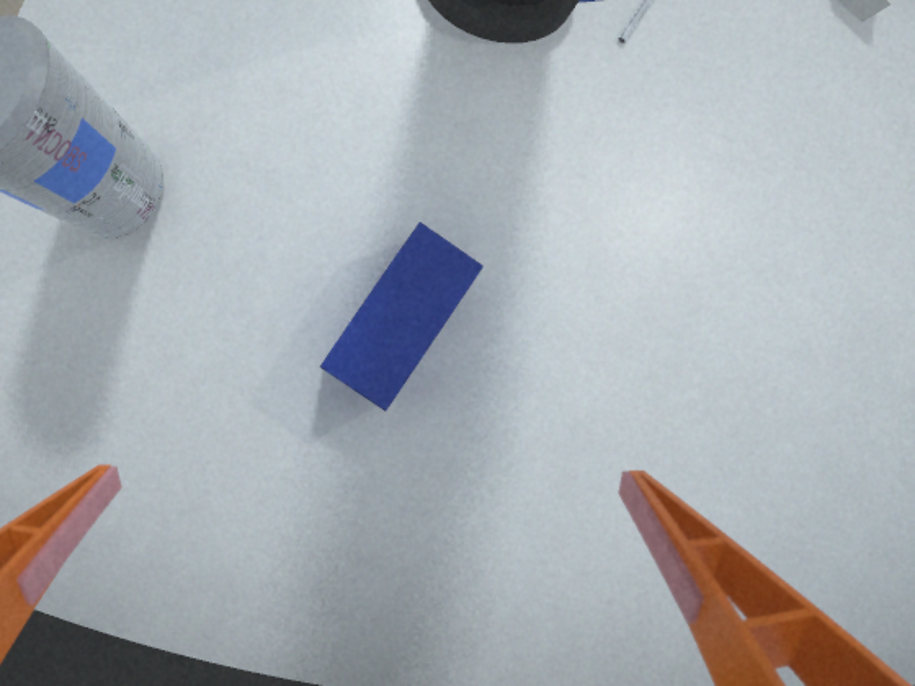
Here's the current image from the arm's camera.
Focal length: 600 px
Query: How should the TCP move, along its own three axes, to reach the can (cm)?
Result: Left 10.5 centimeters, up 7.7 centimeters, forward 6.6 centimeters
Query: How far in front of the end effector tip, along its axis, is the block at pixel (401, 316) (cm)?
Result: 13.8 centimeters
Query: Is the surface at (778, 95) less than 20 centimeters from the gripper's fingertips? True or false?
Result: False
